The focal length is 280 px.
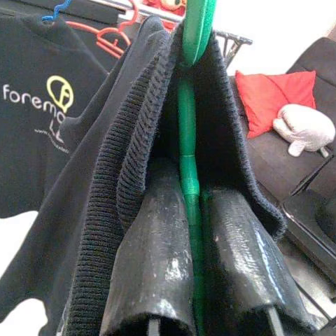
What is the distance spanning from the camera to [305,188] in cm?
114.8

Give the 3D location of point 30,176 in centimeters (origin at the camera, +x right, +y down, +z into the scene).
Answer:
(-35.6, 2.3, 72.1)

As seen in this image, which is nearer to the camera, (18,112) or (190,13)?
(190,13)

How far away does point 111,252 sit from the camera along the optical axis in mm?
87

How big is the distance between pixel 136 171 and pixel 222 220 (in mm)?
26

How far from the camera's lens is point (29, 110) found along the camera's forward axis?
0.609 metres

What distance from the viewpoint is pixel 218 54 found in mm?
74

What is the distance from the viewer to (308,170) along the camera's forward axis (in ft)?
4.236

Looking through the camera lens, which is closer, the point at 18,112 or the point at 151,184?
the point at 151,184

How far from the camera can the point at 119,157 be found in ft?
0.292

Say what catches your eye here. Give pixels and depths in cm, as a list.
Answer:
- black printed T-shirt [24,126]: 63.2 cm

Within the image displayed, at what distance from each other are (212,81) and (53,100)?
0.582m

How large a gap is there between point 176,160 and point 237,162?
2.1 cm

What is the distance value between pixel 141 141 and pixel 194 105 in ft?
0.072

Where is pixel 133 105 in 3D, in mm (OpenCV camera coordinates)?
(-11, -20, 90)

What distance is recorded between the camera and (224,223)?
0.065 metres

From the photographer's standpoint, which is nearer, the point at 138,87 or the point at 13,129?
the point at 138,87

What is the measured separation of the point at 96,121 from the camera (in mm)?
244
